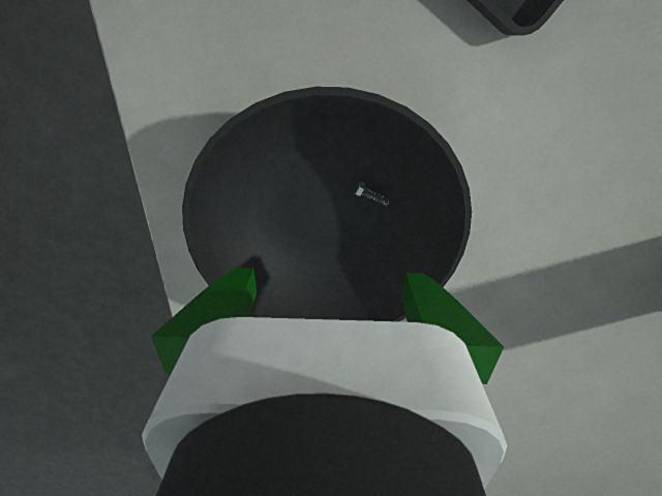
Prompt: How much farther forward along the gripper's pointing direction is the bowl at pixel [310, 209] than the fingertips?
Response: 6.3 centimeters

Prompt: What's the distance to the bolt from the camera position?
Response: 18.7 centimeters

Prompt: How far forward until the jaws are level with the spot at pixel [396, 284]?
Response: 4.3 centimeters

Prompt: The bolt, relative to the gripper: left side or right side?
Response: right

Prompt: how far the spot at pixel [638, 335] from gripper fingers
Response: 29.1 centimeters

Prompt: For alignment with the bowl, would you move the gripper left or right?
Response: left

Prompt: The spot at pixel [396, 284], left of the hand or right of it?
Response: right

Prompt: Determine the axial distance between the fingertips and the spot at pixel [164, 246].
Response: 6.5 centimeters

